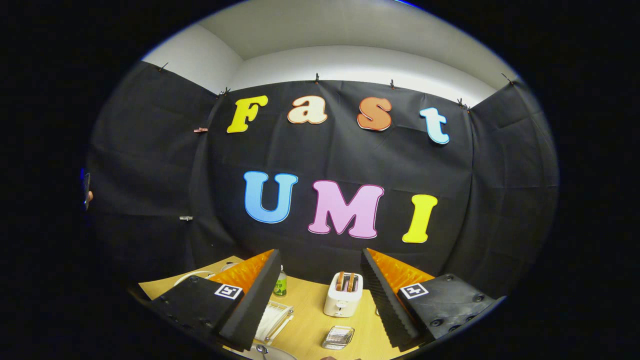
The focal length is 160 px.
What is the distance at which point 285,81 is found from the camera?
3.347 ft

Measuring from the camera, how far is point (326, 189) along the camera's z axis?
794 mm

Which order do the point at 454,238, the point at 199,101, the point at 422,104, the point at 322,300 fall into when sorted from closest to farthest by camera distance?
the point at 322,300
the point at 454,238
the point at 422,104
the point at 199,101

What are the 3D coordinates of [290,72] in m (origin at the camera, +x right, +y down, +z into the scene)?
(-0.284, -1.106, 1.035)

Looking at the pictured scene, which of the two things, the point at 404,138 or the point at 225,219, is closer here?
the point at 404,138

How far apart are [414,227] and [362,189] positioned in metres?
0.362

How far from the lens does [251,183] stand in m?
0.870

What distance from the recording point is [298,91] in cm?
91.8

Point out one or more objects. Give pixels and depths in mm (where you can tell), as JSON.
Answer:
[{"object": "small bottle", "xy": [280, 285], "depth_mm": 520}, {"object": "dish rack", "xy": [274, 320]}, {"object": "small clear tray", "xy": [338, 337]}]

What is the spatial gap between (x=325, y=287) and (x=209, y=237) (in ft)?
2.857

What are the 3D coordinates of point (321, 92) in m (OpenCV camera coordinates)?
(-0.017, -0.683, 0.882)

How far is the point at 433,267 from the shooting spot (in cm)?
67.5

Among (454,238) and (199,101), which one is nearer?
(454,238)

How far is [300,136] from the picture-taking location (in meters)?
0.860

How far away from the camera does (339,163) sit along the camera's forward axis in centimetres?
80.7

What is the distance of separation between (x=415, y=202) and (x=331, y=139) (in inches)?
22.57

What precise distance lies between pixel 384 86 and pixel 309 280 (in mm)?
1423

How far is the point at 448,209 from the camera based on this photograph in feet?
2.310
